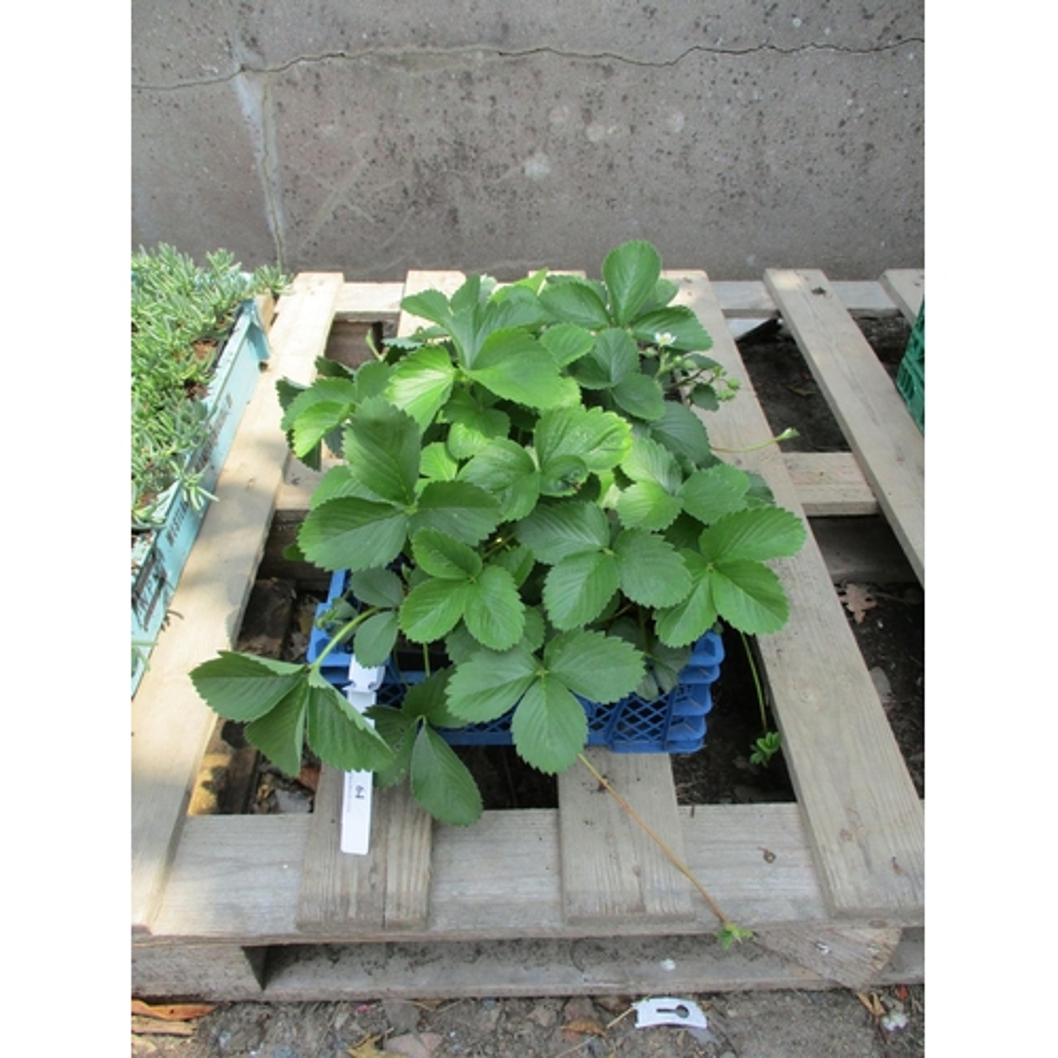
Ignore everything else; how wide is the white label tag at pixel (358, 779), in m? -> Roughly 0.027 metres.
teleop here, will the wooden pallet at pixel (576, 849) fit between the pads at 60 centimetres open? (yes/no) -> No.
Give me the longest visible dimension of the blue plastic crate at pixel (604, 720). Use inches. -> Roughly 16.1 inches.
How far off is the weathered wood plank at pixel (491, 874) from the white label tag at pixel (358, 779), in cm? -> Roughly 15.9 centimetres.
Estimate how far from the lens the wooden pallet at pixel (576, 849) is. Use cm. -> Roughly 112.4 centimetres.
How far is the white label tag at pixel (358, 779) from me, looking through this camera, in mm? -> Roughly 1118 millimetres.
